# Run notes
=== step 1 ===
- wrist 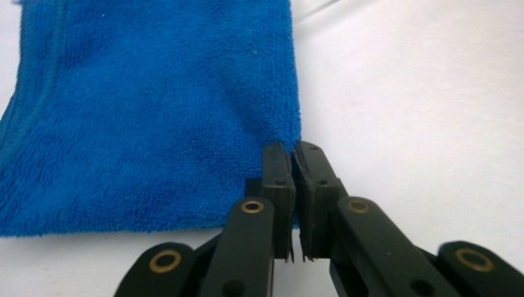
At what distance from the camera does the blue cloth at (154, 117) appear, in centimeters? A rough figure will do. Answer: Roughly 15 cm.
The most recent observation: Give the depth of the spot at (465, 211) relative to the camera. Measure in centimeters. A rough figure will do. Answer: Roughly 13 cm.
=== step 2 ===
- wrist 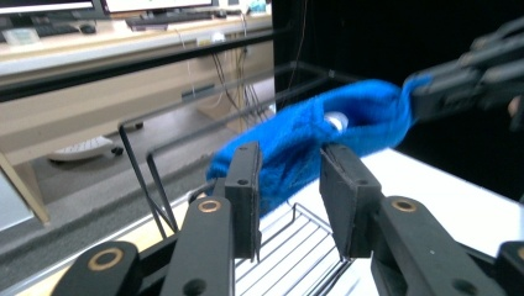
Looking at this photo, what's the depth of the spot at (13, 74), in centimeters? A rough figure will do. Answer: Roughly 93 cm.
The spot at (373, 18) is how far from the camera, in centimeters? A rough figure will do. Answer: Roughly 127 cm.
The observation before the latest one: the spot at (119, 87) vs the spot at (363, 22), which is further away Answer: The spot at (363, 22).
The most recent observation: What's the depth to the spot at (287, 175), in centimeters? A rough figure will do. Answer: Roughly 13 cm.
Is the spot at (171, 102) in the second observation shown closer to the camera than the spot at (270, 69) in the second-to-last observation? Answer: No.
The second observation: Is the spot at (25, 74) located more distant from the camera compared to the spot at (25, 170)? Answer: No.
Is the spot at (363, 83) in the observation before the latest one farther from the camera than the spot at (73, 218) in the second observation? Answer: No.
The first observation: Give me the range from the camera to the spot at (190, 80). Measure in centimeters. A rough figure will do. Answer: Roughly 16 cm.
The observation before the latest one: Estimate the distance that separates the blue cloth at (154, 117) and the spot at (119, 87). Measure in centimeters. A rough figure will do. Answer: Roughly 3 cm.
